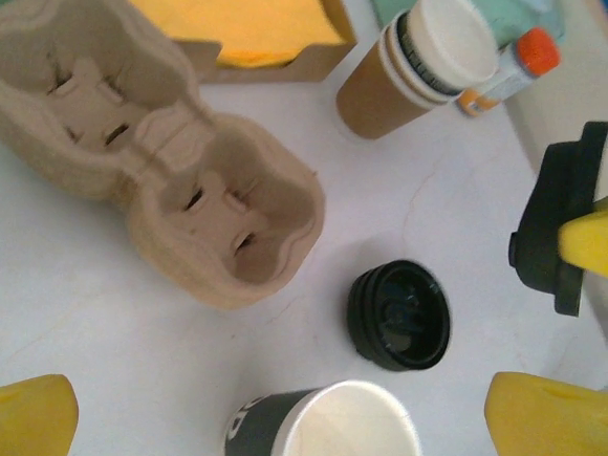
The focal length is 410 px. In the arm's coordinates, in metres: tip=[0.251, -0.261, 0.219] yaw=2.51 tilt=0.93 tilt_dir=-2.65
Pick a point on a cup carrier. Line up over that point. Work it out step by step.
Cup carrier: pixel (147, 149)
Where the gripper would land: (122, 397)
Gap right in the picture ≈ -0.016 m (measured parallel to the ground, though from here the point appears right of the landing spot)
Gap up in the picture ≈ 0.128 m
Picture right, in the arm's axes = (cos(yaw), sin(yaw)) = (cos(2.51), sin(2.51)) = (-0.807, 0.590)
Picture up, in the arm's axes = (-sin(yaw), cos(yaw)) = (-0.590, -0.807)
Move = gap right · picture right + gap up · picture up = -0.016 · (-0.807, 0.590) + 0.128 · (-0.590, -0.807) = (-0.063, -0.113) m
Goal = tip + move = (0.251, -0.261) + (-0.063, -0.113) = (0.188, -0.374) m
Distance to move = √((-0.063)² + (-0.113)²) = 0.129 m
Lined up before the move (within 0.02 m)? 0.129 ≥ 0.02, so no
